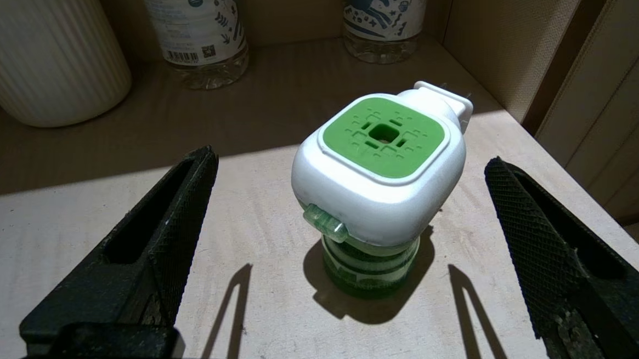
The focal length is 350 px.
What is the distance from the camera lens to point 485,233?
189 millimetres

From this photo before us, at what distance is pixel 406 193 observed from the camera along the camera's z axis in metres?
0.103

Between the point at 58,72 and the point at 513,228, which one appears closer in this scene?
the point at 513,228

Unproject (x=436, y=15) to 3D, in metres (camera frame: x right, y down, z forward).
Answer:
(0.111, -0.157, 0.332)

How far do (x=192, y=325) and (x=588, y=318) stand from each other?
0.486 feet

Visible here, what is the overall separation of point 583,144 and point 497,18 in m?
0.614

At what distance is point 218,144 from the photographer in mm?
246

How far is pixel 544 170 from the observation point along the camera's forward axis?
0.720ft

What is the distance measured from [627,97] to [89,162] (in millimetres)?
845

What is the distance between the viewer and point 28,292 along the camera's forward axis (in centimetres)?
16.8

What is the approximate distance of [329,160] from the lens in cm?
11.2

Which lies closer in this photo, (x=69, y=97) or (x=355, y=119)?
(x=355, y=119)

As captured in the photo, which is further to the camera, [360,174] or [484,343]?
[484,343]

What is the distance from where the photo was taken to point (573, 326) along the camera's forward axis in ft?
0.249

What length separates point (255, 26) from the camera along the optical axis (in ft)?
1.073

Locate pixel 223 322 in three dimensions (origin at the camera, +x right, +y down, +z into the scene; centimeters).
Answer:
(-4.4, 6.5, 16.0)

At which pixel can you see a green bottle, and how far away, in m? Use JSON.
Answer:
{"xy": [369, 268], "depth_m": 0.140}

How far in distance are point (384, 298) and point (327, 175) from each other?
0.279ft
